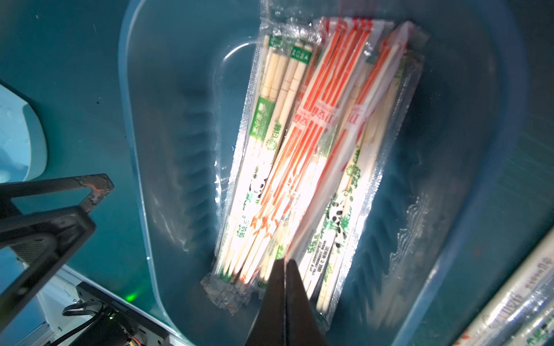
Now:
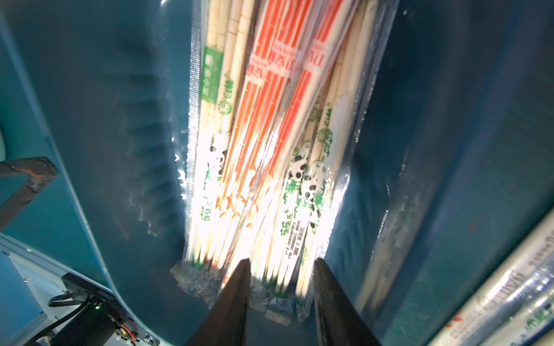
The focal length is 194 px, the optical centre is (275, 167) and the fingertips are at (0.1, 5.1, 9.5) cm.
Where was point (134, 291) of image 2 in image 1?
[171, 299]
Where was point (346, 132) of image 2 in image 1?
[372, 170]
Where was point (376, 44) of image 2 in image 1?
[399, 107]
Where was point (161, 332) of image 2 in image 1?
[191, 338]
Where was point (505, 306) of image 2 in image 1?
[507, 325]
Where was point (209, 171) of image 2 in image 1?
[250, 194]
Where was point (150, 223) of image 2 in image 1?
[188, 238]
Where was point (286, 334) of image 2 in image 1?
out of view
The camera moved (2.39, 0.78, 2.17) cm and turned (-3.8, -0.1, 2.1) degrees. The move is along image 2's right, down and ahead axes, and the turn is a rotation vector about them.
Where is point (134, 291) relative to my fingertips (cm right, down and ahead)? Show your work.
Match in image 1: (171, 299)
Lens distortion: small
With the camera's turn undone = (171, 299) rotated by (3.8, 0.1, -2.1) degrees = (180, 284)
Parallax in x = 180 - 134 = 46 px
Pixels from centre = 180 - 275 = -95 px
Depth = (focal length · move right - pixels from centre · move ahead) / parallax = (194 · 2.39 - (-95) · 2.17) / 46 = (463.66 - (-206.15)) / 46 = 669.81 / 46 = 14.6 cm
Right of the camera ≈ -10.7 cm
Down from the camera ≈ 8.7 cm
Offset = (right, down, depth) - fingertips = (-10.7, 8.7, 14.6) - (0.1, 5.1, 9.5) = (-10.8, 3.6, 5.1) cm
Is that point where the fingertips would close? no
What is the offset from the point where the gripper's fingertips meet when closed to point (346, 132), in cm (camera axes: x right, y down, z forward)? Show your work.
Match in image 1: (372, 170)
Lens distortion: small
With the camera's turn undone = (372, 170) rotated by (3.8, 0.1, -2.1) degrees = (372, 154)
Parallax in x = 372 - 346 = 26 px
Pixels from centre = 372 - 275 = 97 px
Depth = (focal length · move right - pixels from centre · move ahead) / parallax = (194 · 2.39 - 97 · 2.17) / 26 = (463.66 - 210.49) / 26 = 253.17 / 26 = 9.7 cm
Right of the camera ≈ 3.5 cm
Down from the camera ≈ -1.6 cm
Offset = (right, down, depth) - fingertips = (3.5, -1.6, 9.7) - (0.1, 5.1, 9.5) = (3.4, -6.7, 0.2) cm
Is that point where the fingertips would close? no
